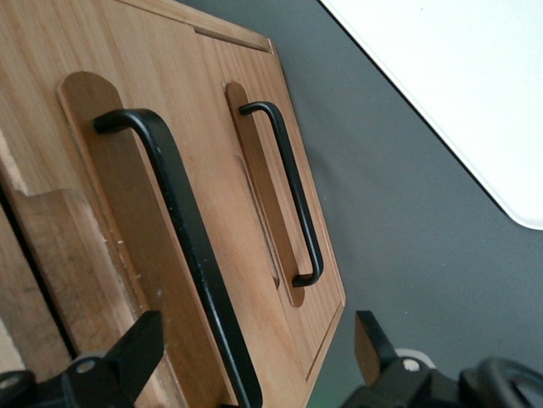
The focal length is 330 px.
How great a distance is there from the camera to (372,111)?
1.178 ft

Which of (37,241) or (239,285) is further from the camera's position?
(239,285)

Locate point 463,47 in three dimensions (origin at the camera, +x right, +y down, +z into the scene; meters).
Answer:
(0.178, -0.149, 0.307)

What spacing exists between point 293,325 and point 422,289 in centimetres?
19.1

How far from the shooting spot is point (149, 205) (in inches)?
6.35

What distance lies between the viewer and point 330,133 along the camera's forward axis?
38.6cm

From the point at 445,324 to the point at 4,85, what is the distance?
0.455 m

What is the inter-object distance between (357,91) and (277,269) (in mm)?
215

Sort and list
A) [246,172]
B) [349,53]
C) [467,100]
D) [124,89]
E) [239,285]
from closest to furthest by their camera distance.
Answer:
[124,89] → [239,285] → [246,172] → [467,100] → [349,53]

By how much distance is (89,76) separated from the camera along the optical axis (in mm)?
146

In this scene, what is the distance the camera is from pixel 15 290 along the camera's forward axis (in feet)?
0.376

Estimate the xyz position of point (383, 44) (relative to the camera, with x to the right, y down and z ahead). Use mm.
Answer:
(111, -164, 333)

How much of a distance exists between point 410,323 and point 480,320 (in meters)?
0.079

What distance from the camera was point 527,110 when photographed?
30.1 centimetres

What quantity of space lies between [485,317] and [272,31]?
1.352ft

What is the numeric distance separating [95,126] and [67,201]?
3.4 centimetres

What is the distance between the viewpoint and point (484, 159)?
1.071 feet

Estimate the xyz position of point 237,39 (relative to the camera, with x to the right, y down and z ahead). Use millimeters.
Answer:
(-35, -153, 302)

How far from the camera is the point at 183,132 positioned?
20.5cm

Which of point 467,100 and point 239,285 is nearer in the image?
point 239,285

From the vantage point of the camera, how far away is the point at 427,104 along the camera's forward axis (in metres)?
0.333

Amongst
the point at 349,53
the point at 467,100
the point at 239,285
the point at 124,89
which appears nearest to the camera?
the point at 124,89

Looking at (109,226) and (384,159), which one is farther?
(384,159)
